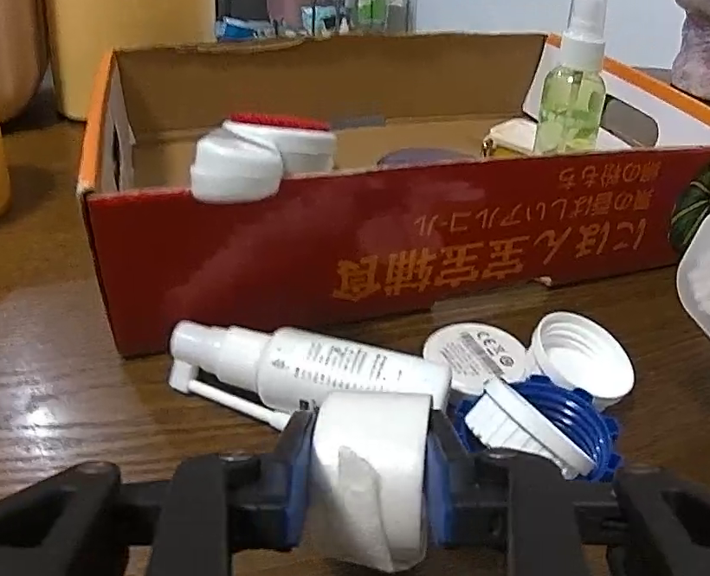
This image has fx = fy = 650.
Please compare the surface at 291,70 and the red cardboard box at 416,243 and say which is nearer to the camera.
the red cardboard box at 416,243
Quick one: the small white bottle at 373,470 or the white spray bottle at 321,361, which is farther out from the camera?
the white spray bottle
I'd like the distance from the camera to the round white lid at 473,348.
about 23.8 cm
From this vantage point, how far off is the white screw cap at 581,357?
about 22.4 cm
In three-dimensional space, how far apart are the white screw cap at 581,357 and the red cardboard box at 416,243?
about 7.6 cm
